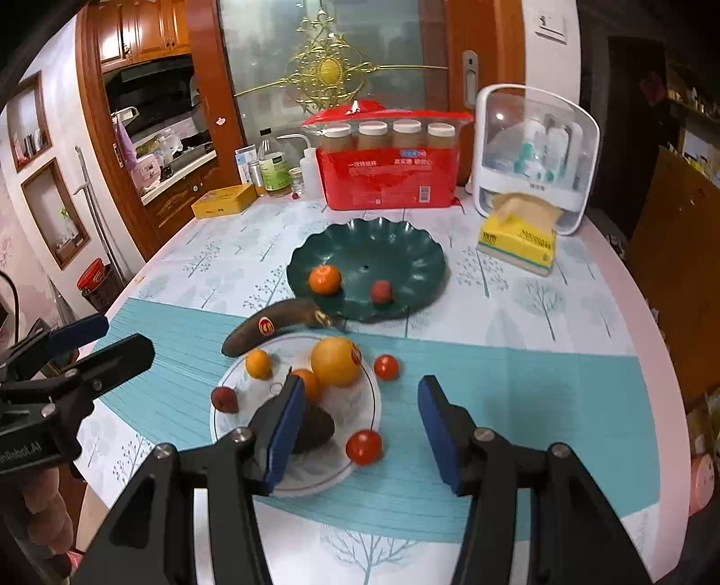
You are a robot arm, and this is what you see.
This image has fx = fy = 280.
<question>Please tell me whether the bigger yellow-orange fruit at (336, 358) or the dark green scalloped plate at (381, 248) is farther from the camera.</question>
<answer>dark green scalloped plate</answer>
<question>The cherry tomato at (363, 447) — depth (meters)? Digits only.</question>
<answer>0.226</answer>
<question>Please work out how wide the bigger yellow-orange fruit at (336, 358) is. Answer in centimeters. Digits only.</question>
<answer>5.3</answer>
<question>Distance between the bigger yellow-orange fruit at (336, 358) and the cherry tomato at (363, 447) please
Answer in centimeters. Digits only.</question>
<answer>9.4</answer>
